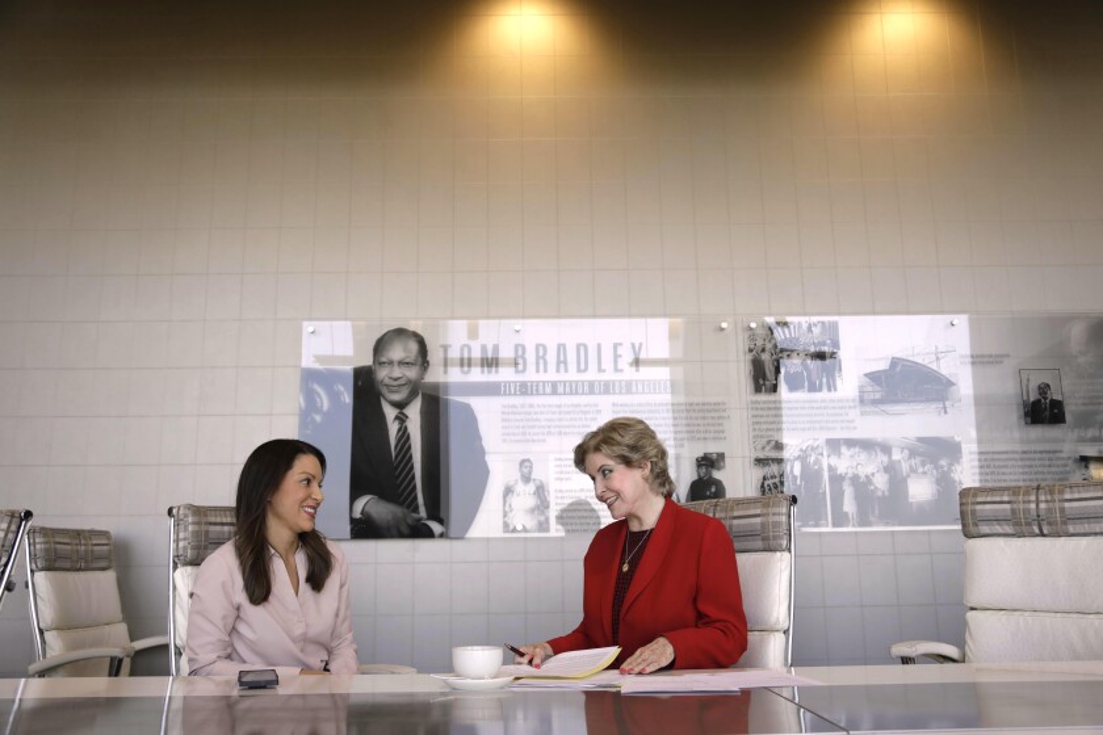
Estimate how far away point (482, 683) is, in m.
1.373
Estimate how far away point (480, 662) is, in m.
1.417
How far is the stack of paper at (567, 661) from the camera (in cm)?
161.5
